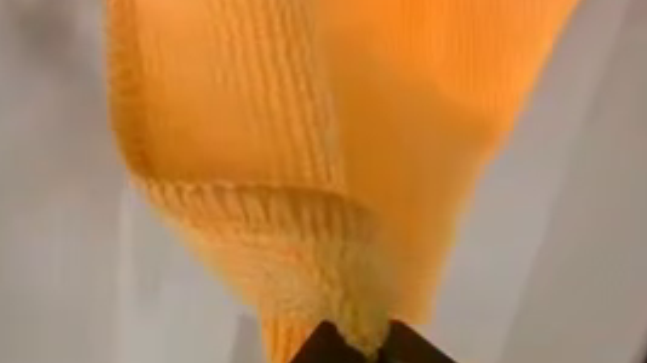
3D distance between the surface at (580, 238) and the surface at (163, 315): 144 mm
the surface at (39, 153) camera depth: 257 mm
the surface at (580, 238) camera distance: 257 mm
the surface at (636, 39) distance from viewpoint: 234 mm
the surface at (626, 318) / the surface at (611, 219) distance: 37 mm
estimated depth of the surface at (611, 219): 254 mm
